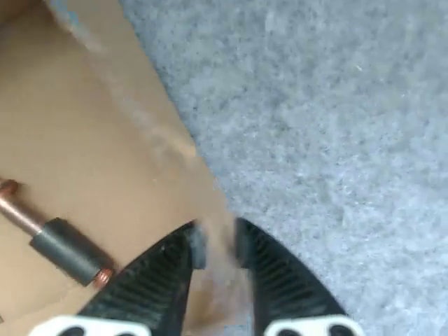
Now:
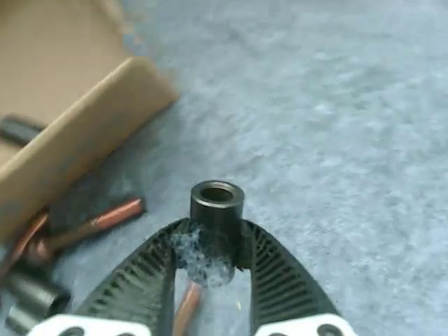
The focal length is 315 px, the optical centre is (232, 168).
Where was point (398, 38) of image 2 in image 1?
out of view
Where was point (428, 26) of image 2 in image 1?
out of view
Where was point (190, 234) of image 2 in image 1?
moved
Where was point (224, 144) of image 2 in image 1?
hidden
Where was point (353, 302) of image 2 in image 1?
out of view
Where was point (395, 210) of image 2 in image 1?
out of view
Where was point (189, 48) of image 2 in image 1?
[276, 198]
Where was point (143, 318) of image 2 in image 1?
on the gripper
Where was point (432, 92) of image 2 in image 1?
out of view
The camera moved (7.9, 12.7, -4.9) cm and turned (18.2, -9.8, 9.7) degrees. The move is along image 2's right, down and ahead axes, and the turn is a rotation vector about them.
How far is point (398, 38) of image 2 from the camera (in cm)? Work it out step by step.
Same point in image 1: out of view, so can't triangulate
Estimated depth: about 16.1 cm
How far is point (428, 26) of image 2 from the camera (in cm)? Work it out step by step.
Same point in image 1: out of view, so can't triangulate
Estimated depth: about 15.8 cm
